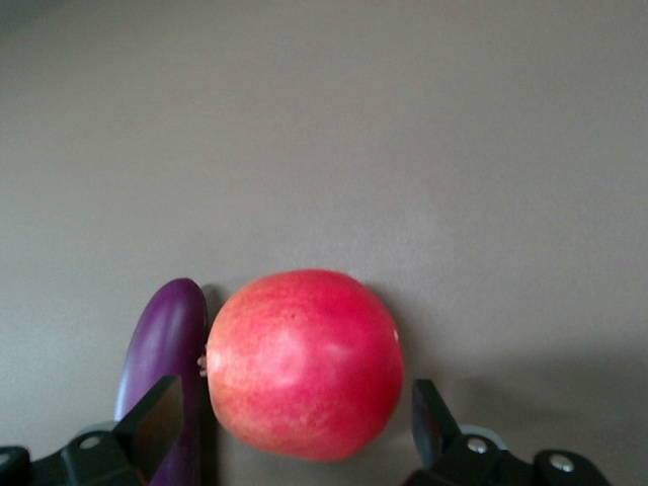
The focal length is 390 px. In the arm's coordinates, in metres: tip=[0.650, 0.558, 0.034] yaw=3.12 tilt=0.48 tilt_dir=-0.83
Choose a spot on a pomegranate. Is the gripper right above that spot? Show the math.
Pomegranate: at (305, 358)
Spot straight below the gripper: (300, 387)
Offset right in the picture ≈ 0.014 m
Offset up in the picture ≈ 0.013 m
Picture right, in the arm's axes = (cos(yaw), sin(yaw)) = (cos(3.12), sin(3.12)) = (-1.000, 0.022)
Picture up, in the arm's axes = (-sin(yaw), cos(yaw)) = (-0.022, -1.000)
Move = offset right * picture right + offset up * picture up = 0.014 * (-1.000, 0.022) + 0.013 * (-0.022, -1.000) = (-0.014, -0.013) m
New position = tip + move = (0.650, 0.558) + (-0.014, -0.013) = (0.636, 0.545) m
Length of the move = sqrt((-0.014)^2 + (-0.013)^2) = 0.019 m
Lined up (within 0.02 m)? 0.019 < 0.02, so yes
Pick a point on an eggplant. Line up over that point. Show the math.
Eggplant: at (169, 336)
Spot straight below the gripper: (300, 387)
Offset right in the picture ≈ -0.069 m
Offset up in the picture ≈ 0.022 m
Picture right, in the arm's axes = (cos(yaw), sin(yaw)) = (cos(3.12), sin(3.12)) = (-1.000, 0.022)
Picture up, in the arm's axes = (-sin(yaw), cos(yaw)) = (-0.022, -1.000)
Move = offset right * picture right + offset up * picture up = -0.069 * (-1.000, 0.022) + 0.022 * (-0.022, -1.000) = (0.069, -0.024) m
New position = tip + move = (0.650, 0.558) + (0.069, -0.024) = (0.719, 0.534) m
Length of the move = sqrt(0.069^2 + (-0.024)^2) = 0.073 m
Lined up before the move (within 0.02 m)? 0.073 >= 0.02, so no
